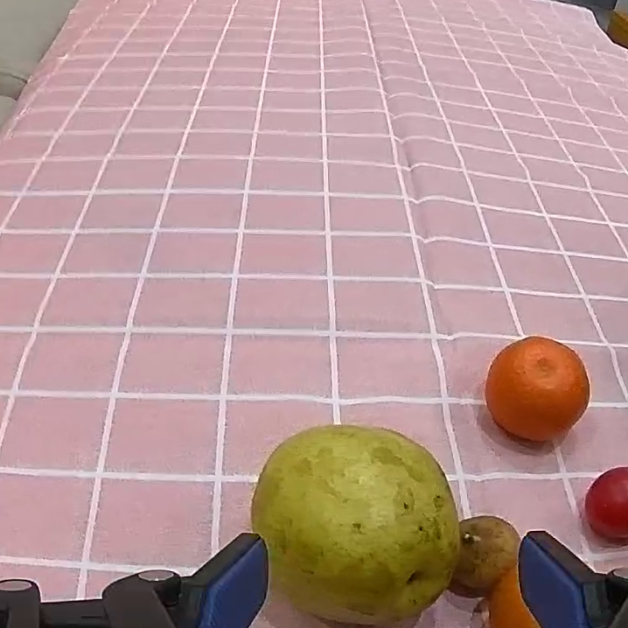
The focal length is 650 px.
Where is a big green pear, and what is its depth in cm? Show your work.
Position in the image: (355, 520)
Opposite edges: (251, 522), (460, 528)
Span in pixels = √((460 - 251)² + (528 - 522)²) = 209 px
True span ≈ 6.0 cm
Distance from the camera = focal length · true span / span in pixels = 650 · 6.0 / 209 = 18.7 cm
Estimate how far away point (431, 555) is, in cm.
17.6
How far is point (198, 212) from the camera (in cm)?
33.9
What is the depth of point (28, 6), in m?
0.570
